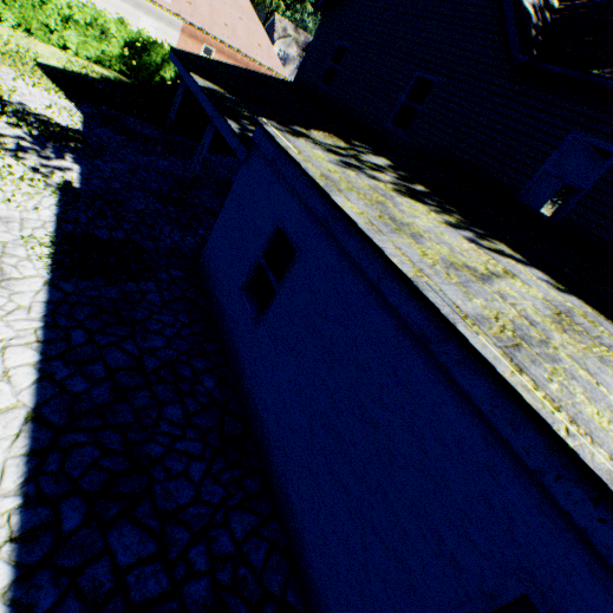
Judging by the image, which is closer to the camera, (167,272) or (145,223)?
(167,272)

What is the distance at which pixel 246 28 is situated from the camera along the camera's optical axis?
108 ft

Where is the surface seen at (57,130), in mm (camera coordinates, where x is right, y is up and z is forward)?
(-7133, 5039, 10136)

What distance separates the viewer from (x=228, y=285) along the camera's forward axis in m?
7.10

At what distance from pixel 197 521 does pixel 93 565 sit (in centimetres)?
111

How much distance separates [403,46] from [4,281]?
12.1 metres

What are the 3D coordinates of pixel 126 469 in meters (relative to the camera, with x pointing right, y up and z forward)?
(-2.12, -1.90, 4.42)

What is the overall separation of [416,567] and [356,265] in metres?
2.96

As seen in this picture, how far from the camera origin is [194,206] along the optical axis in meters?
10.9

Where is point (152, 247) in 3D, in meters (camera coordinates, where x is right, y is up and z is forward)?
(-3.44, 1.33, 8.18)

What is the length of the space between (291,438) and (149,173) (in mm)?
9619

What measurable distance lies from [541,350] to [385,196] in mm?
3009

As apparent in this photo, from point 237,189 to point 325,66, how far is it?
10049 millimetres

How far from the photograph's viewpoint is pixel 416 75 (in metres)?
10.7

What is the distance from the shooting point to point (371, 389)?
409 centimetres

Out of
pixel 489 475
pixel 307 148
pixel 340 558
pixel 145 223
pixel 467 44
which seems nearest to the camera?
pixel 489 475

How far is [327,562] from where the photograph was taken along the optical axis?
4.28 metres

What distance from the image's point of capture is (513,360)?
10.3ft

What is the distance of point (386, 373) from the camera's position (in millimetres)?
3963

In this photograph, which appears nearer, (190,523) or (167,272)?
(190,523)

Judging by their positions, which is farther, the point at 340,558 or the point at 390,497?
the point at 340,558

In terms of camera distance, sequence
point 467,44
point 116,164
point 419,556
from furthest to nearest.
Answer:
point 116,164
point 467,44
point 419,556

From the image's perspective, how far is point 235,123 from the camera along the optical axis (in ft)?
26.0
